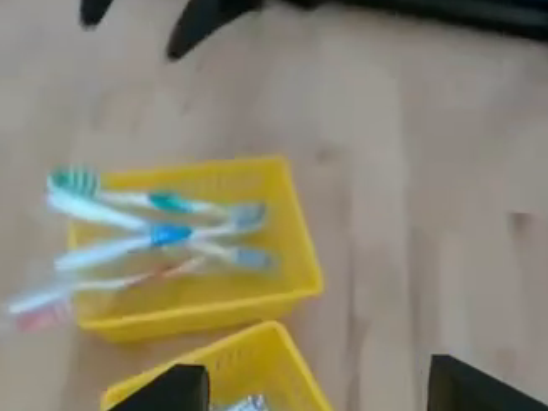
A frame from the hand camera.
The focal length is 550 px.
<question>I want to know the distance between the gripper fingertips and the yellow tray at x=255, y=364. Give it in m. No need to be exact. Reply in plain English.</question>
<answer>It's 0.22 m.</answer>
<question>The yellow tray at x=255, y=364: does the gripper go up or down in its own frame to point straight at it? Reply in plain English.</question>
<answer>Move the gripper down.</answer>
